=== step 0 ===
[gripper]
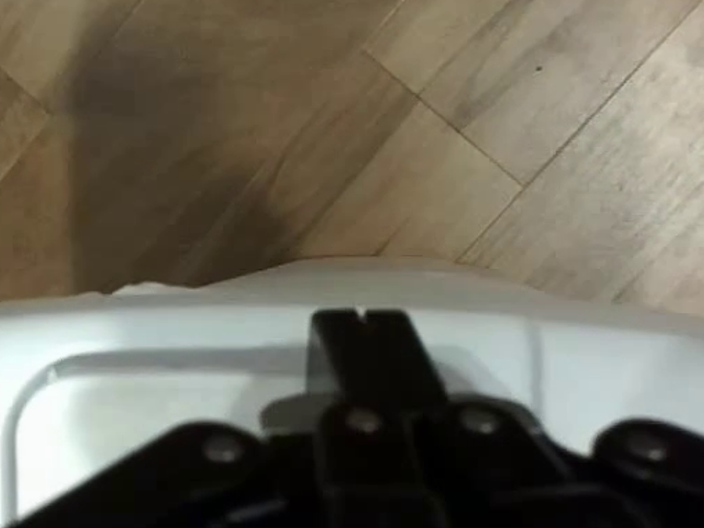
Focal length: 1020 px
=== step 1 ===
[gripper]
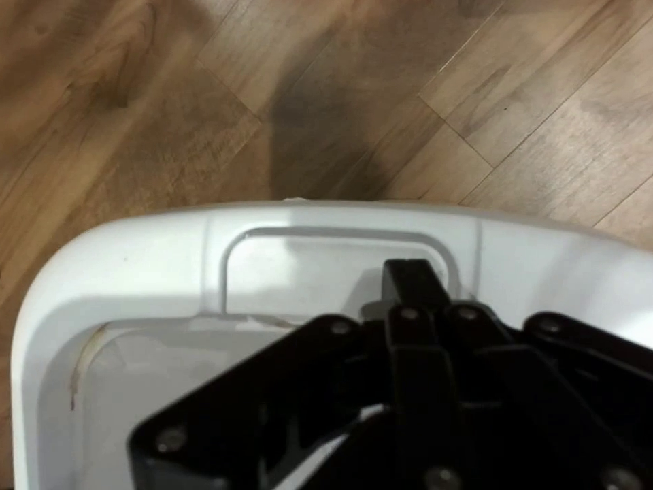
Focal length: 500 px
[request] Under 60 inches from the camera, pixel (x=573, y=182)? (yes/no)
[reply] Yes.
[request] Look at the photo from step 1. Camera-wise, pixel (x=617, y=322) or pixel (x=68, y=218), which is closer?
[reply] Pixel (x=617, y=322).
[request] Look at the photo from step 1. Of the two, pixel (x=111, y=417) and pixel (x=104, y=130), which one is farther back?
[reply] Pixel (x=104, y=130).
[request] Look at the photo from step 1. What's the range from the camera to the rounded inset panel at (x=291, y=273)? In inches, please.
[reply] 7.3 inches.
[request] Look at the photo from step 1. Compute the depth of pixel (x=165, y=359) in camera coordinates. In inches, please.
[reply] 7.9 inches.
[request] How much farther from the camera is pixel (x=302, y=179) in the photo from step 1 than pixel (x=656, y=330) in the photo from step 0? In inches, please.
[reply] 23.6 inches.
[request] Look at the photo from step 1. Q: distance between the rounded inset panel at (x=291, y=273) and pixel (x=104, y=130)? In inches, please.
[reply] 31.0 inches.
